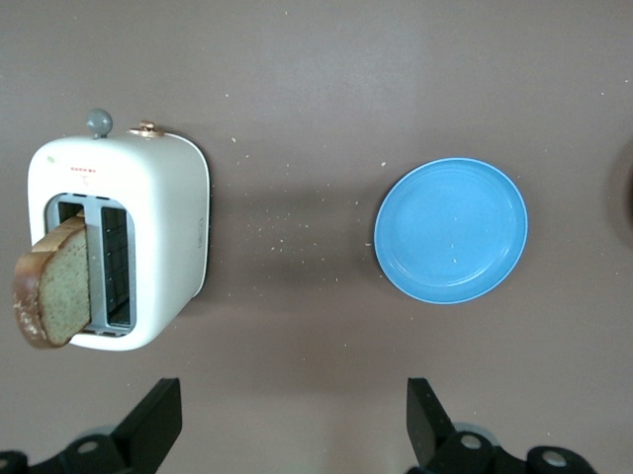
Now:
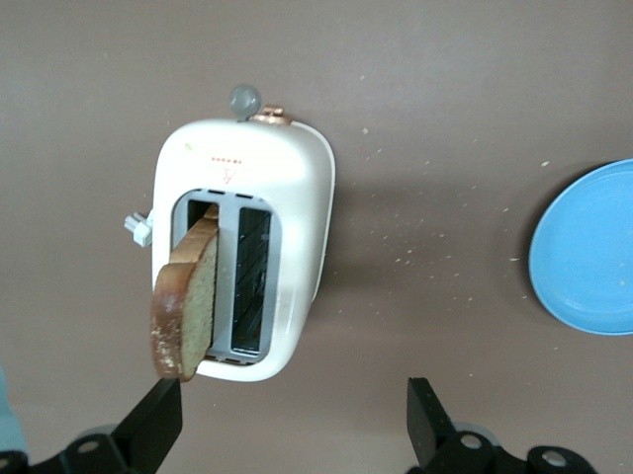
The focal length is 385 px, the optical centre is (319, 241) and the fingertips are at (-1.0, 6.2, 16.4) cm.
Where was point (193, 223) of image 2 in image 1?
[64, 220]
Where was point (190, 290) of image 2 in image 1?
[49, 272]
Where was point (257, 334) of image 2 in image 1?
[133, 311]
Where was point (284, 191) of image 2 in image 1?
[133, 194]
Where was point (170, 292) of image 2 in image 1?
[27, 274]
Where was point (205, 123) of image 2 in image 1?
[64, 140]
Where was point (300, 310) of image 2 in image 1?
[164, 290]
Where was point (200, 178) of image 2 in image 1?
[63, 184]
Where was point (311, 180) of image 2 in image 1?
[156, 185]
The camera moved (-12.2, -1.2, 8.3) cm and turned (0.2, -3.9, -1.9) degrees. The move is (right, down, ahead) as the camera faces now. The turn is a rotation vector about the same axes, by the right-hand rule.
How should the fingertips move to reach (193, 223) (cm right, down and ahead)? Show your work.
In image 1: (64, 220)
Lens distortion: small
Without the rotation = (64, 220) rotated by (-0.2, 3.9, 1.9) degrees = (101, 215)
Parallax in x = 101 - 193 = -92 px
Pixels from centre = 101 - 319 = -218 px
Depth = (focal length * move right - pixels from centre * move ahead) / parallax = (385 * (-12.2) - (-218) * 8.3) / (-92) = (-4697 - (-1809.4)) / (-92) = -2887.6 / (-92) = 31.4 cm
Right of the camera = (x - centre x) * depth / focal length = (193 - 319) * 31.4 / 385 = -10.3 cm
Down from the camera = (y - centre y) * depth / focal length = (223 - 241) * 31.4 / 385 = -1.5 cm
Offset = (right, down, depth) - fingertips = (-10.3, -1.5, 31.4) - (-1.0, 6.2, 16.4) = (-9.3, -7.7, 15.0) cm
Would closing now pinch that exact spot? no
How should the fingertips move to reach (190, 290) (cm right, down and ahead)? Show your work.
In image 1: (49, 272)
Lens distortion: small
Without the rotation = (49, 272) rotated by (-0.2, 3.9, 1.9) degrees = (85, 264)
Parallax in x = 85 - 190 = -105 px
Pixels from centre = 85 - 319 = -234 px
Depth = (focal length * move right - pixels from centre * move ahead) / parallax = (385 * (-12.2) - (-234) * 8.3) / (-105) = (-4697 - (-1942.2)) / (-105) = -2754.8 / (-105) = 26.2 cm
Right of the camera = (x - centre x) * depth / focal length = (190 - 319) * 26.2 / 385 = -8.8 cm
Down from the camera = (y - centre y) * depth / focal length = (290 - 241) * 26.2 / 385 = 3.3 cm
Offset = (right, down, depth) - fingertips = (-8.8, 3.3, 26.2) - (-1.0, 6.2, 16.4) = (-7.8, -2.9, 9.8) cm
Would closing now pinch that exact spot? no
